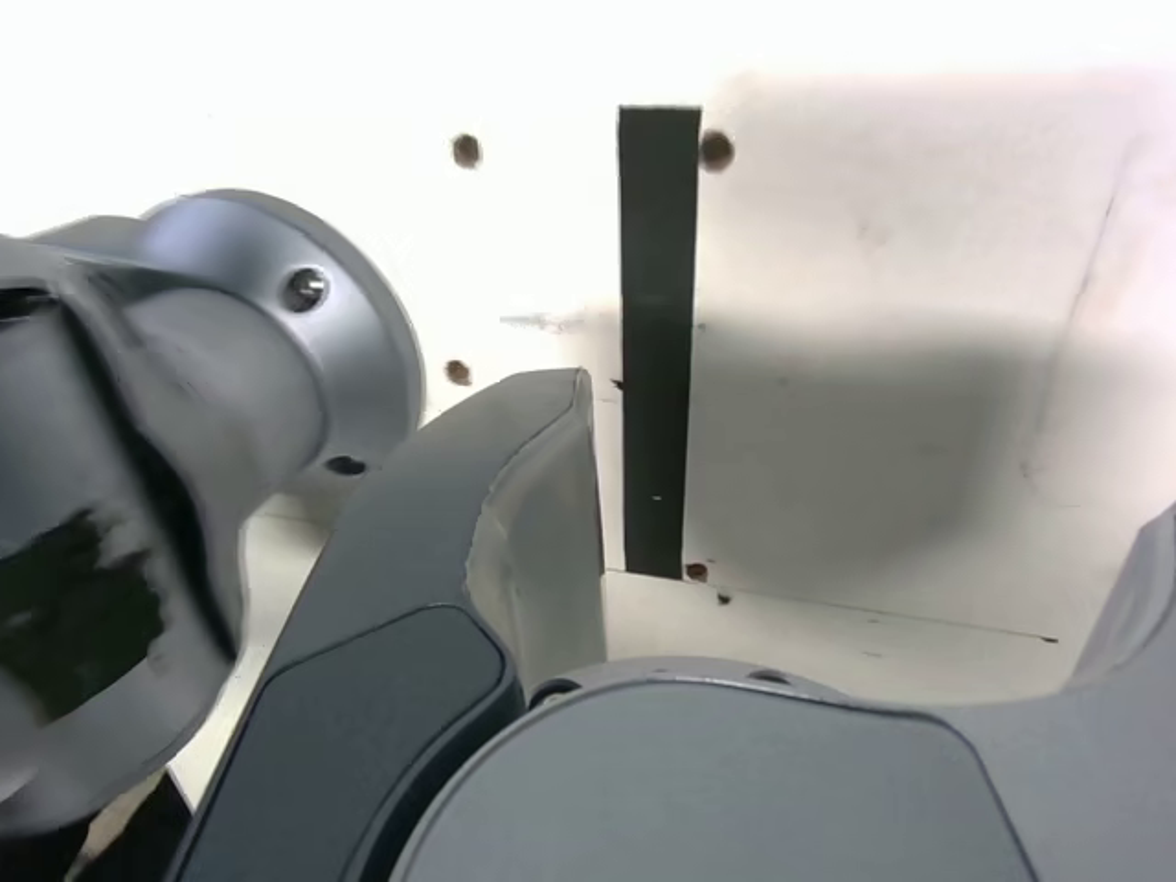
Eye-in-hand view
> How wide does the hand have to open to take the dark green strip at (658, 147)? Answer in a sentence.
The dark green strip at (658, 147) has a width of 1.9 cm.
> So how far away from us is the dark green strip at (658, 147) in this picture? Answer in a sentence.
The image puts the dark green strip at (658, 147) at a depth of 17.4 cm.
